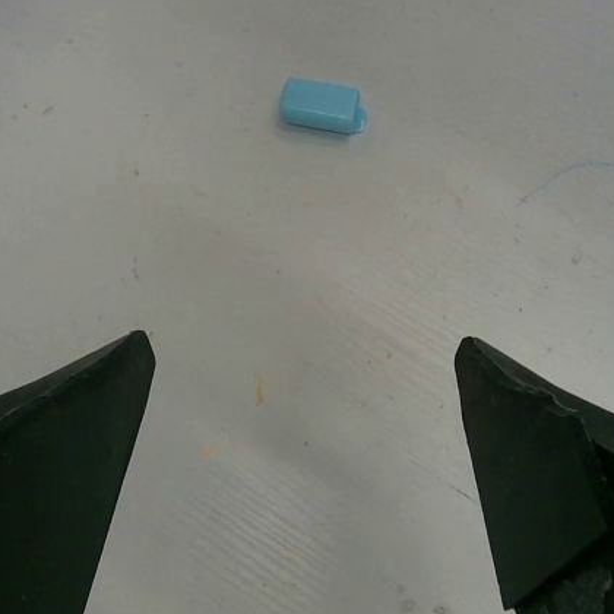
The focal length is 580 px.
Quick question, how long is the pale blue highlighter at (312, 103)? about 5cm
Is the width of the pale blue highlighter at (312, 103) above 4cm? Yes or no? no
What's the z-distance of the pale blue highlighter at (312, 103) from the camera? about 29cm
